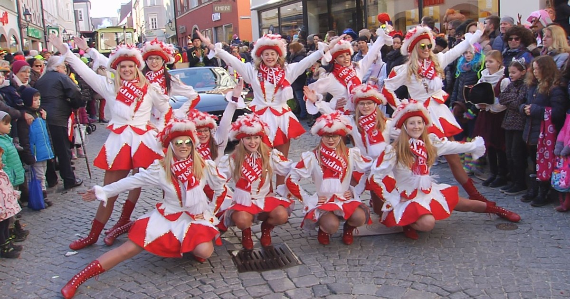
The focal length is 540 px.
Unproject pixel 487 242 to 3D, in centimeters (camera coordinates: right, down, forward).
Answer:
(183, 85, 491)

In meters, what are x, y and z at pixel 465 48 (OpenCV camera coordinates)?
(2.08, -1.17, 6.22)

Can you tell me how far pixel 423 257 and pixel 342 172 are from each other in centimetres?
105

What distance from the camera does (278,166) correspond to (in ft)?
16.9

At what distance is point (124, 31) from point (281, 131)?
26251 mm

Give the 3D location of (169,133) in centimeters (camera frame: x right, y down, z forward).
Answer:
(-99, -14, 465)

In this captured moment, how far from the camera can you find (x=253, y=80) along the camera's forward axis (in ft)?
19.4

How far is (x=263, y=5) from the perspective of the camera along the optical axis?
77.4 ft

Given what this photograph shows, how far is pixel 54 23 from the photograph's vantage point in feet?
171

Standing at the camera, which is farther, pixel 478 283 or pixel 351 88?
pixel 351 88

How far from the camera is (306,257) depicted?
486 centimetres

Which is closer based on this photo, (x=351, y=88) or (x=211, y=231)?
(x=211, y=231)

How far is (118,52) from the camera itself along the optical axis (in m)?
5.39

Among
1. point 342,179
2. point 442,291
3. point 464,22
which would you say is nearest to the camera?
point 442,291

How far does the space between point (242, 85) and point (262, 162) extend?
104 cm

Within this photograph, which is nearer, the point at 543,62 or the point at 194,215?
the point at 194,215

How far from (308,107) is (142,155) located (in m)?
1.81

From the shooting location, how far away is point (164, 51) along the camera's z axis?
19.7 ft

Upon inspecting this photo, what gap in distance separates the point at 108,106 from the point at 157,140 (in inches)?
37.8

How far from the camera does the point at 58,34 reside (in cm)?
573

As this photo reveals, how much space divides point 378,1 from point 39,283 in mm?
13806

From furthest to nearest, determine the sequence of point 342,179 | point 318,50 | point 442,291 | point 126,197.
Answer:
point 126,197
point 318,50
point 342,179
point 442,291

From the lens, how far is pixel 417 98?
6.05 m
